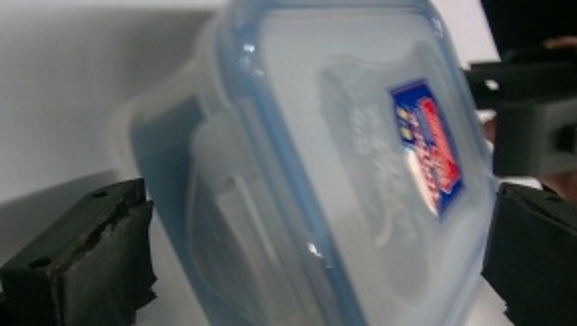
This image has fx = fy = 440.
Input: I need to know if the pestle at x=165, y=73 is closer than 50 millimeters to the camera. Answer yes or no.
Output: I can't tell, because I don't see any pestle.
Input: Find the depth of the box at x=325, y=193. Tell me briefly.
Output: Approximately 81 millimeters.
